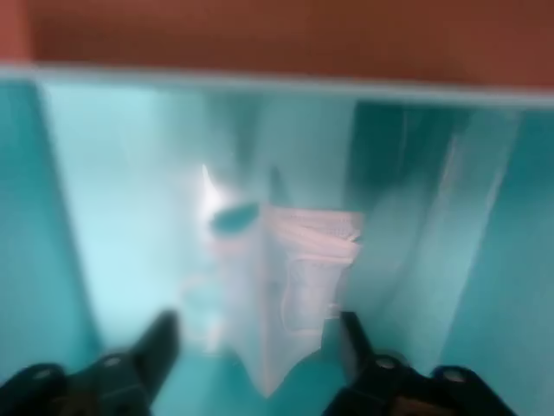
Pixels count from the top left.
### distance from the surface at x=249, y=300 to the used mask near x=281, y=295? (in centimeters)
2.5 centimeters

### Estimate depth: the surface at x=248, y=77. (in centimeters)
20.1 centimeters

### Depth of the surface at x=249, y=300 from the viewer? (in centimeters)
25.6 centimeters

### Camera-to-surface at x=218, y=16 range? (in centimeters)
18.8 centimeters

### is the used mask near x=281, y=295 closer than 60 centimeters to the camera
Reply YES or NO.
YES

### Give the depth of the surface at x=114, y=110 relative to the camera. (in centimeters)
21.1 centimeters

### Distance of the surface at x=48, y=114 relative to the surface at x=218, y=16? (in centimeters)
12.3 centimeters

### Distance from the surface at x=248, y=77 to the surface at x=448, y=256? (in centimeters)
19.2 centimeters

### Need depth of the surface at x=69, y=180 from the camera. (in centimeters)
22.9 centimeters

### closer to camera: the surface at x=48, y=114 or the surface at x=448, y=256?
the surface at x=48, y=114

